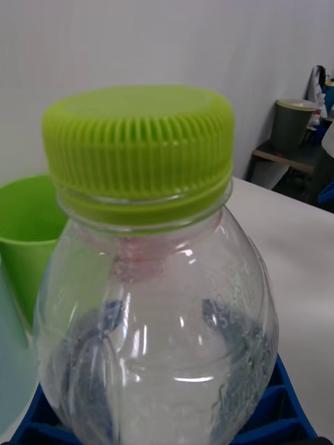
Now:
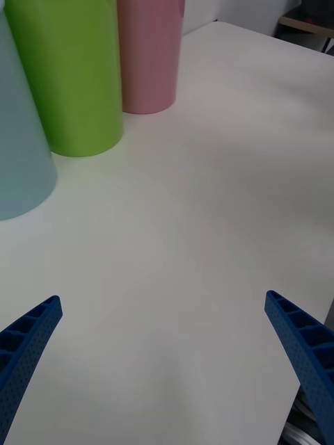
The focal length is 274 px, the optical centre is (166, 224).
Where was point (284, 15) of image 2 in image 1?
[258, 148]
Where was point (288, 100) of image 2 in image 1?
[273, 258]
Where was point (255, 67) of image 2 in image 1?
[239, 217]
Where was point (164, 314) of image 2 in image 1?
out of view
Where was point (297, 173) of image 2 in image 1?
[293, 361]
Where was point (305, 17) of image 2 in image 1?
[275, 150]
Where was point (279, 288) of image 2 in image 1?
out of view
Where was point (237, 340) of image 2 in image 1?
out of view
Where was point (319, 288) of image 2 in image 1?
out of view
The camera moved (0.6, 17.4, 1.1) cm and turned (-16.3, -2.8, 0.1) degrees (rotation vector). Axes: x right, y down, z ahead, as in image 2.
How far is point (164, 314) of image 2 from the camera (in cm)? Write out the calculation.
Match in image 1: out of view, so can't triangulate
Depth by eye ≈ 30.4 cm
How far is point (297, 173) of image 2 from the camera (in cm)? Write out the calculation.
Match in image 1: (293, 361)
Lens distortion: small
With the camera's turn undone = (293, 361) rotated by (16.3, 2.8, -0.1) degrees = (297, 275)
Parallax in y = 275 - 173 = 102 px
Pixels from centre = 275 - 224 = 51 px
Depth = (focal length · move down - pixels from centre · move ahead) / parallax = (274 · 17.4 - 51 · 1.1) / 102 = (4767.6 - 56.1) / 102 = 4711.5 / 102 = 46.2 cm
